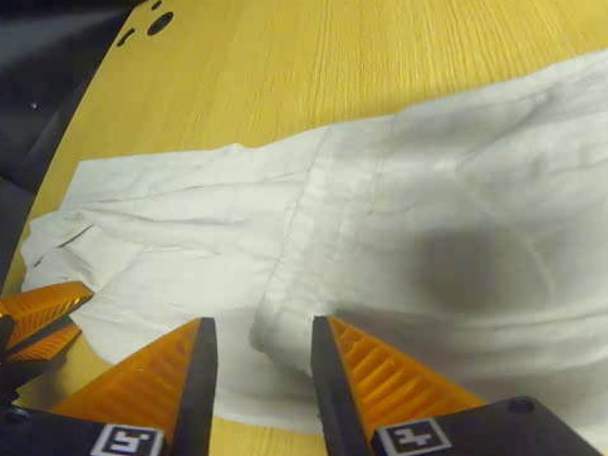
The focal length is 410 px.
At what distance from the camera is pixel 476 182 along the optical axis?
0.662 ft

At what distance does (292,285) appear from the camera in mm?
238

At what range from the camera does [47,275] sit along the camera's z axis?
16.05 inches

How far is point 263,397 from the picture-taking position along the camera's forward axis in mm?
230

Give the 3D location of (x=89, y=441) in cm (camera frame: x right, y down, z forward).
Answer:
(-4.4, 5.8, 7.0)

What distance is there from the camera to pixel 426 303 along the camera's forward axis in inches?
7.81

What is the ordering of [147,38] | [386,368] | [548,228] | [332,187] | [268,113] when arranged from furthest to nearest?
[147,38], [268,113], [332,187], [548,228], [386,368]

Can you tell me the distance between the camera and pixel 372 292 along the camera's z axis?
216mm

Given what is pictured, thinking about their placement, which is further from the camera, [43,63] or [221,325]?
[43,63]

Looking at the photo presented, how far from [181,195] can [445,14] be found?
0.945 feet

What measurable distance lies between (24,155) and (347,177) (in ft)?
2.827

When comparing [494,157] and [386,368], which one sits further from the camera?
[494,157]

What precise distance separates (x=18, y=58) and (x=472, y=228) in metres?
0.893

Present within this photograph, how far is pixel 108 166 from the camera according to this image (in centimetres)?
44.5

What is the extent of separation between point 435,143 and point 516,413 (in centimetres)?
18.0

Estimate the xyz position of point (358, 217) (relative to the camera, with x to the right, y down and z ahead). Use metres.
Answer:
(0.032, -0.006, 0.233)

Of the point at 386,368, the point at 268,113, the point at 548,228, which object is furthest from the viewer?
the point at 268,113

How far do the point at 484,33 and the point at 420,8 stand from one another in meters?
0.074

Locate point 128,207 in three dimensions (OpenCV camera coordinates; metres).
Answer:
(-0.171, -0.018, 0.368)

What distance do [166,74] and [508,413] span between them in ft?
1.758

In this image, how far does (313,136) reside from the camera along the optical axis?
281mm

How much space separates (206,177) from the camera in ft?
1.096

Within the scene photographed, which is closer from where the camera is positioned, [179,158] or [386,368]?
[386,368]
